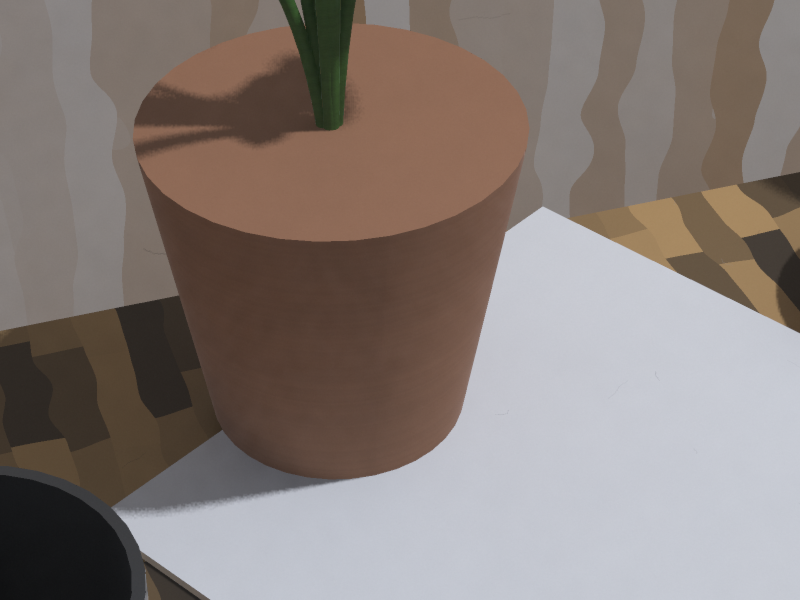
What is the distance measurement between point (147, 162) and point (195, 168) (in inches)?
0.54

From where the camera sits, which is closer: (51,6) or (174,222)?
(174,222)

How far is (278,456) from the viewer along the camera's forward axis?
1.993ft

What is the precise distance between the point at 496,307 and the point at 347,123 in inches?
4.71

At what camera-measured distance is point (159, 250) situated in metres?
0.860

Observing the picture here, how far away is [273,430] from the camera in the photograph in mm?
599

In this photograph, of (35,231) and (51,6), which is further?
(35,231)

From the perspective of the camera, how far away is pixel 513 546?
1.927 feet

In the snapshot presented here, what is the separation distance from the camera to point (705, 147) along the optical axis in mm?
923

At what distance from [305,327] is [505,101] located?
90 mm

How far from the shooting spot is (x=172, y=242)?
0.568m

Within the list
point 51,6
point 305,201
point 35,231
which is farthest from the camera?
point 35,231

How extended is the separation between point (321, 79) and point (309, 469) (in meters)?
0.120

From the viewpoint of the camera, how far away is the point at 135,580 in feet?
1.441

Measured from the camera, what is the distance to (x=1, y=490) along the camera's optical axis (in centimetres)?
46.9

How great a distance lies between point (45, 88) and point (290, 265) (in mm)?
287

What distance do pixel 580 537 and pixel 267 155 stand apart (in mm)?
143

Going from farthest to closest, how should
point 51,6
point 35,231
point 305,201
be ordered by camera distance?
point 35,231 → point 51,6 → point 305,201

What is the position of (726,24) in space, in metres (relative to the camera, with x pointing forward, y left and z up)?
(0.885, -0.142, 0.120)

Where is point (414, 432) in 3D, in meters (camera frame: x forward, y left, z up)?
(0.605, -0.004, -0.039)

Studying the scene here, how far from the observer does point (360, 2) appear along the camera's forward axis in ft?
2.686

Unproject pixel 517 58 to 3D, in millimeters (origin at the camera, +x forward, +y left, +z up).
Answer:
(860, -50, 102)

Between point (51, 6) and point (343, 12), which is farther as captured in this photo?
point (51, 6)
